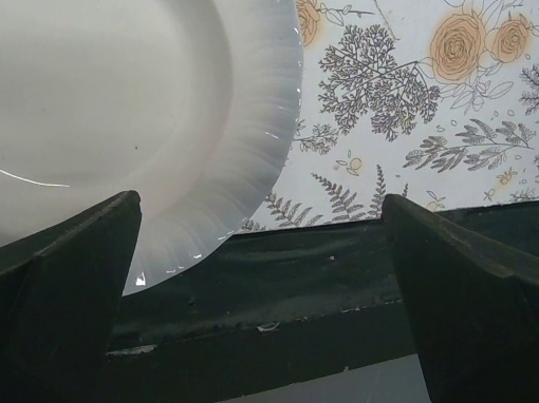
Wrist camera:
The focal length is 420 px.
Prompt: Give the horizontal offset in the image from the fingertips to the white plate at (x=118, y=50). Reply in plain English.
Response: 2.3 inches to the left or so.

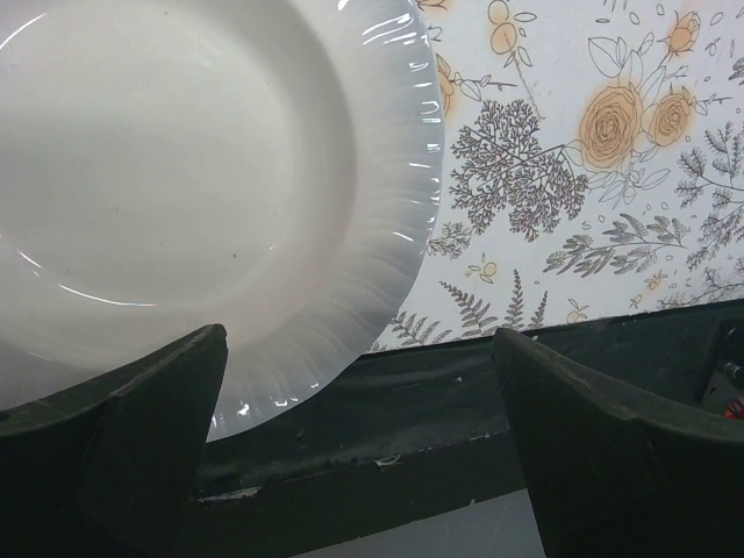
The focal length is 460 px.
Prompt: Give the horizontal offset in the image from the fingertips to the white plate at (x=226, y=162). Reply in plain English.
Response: 1.8 inches to the left or so.

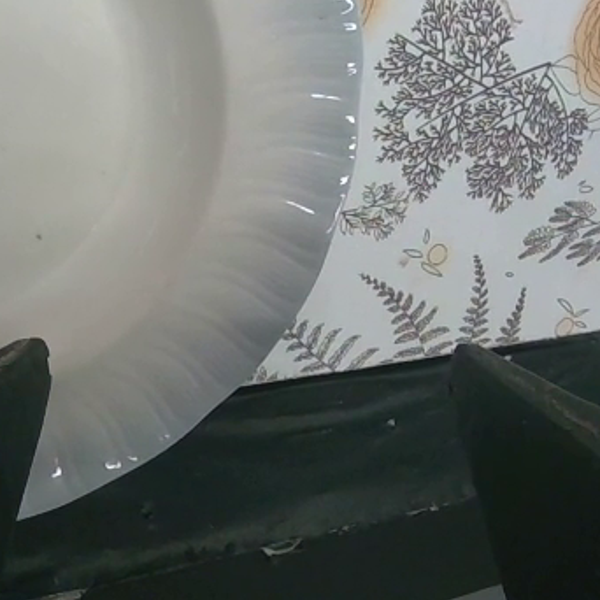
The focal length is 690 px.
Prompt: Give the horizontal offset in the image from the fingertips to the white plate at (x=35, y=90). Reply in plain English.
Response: 1.8 inches to the left or so.

